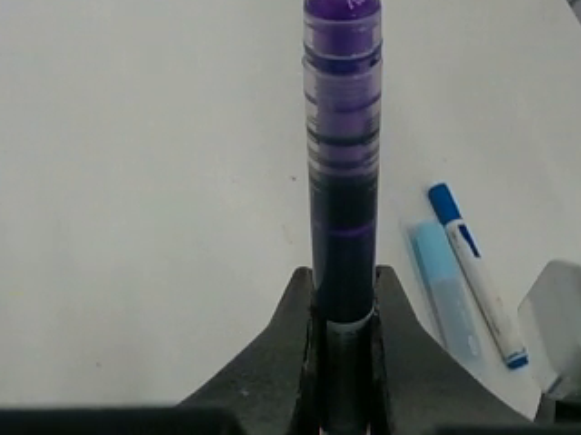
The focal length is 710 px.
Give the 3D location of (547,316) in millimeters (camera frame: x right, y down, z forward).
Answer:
(83, 32, 224)

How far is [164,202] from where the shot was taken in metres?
0.400

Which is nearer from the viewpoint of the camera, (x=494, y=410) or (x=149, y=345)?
(x=494, y=410)

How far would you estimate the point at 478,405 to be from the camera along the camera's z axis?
7.9 centimetres

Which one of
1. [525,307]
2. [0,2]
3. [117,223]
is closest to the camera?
[525,307]

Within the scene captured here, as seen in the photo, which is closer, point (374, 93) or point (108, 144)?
point (374, 93)

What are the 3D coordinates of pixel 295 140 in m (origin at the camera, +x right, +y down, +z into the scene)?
(0.004, -0.053, 0.484)

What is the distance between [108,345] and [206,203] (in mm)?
106

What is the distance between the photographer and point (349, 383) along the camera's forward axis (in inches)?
4.60

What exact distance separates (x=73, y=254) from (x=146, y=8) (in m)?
0.198

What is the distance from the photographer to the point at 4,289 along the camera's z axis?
330 mm

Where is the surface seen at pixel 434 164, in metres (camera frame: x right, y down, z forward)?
(0.115, -0.043, 0.557)

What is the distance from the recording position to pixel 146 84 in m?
0.439

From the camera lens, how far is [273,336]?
10.6 cm

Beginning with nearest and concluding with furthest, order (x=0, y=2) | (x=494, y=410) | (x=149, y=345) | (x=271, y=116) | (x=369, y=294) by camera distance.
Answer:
(x=494, y=410) → (x=369, y=294) → (x=149, y=345) → (x=0, y=2) → (x=271, y=116)

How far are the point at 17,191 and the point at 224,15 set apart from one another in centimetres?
22.4

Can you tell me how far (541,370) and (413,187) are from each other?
1.039ft

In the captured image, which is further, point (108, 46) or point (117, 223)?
point (108, 46)

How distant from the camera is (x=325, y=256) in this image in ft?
0.349

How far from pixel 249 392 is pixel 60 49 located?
1.228 ft

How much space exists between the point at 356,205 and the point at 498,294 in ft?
1.379

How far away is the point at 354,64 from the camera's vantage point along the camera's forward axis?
85 mm

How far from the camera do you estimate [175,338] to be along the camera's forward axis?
0.361m
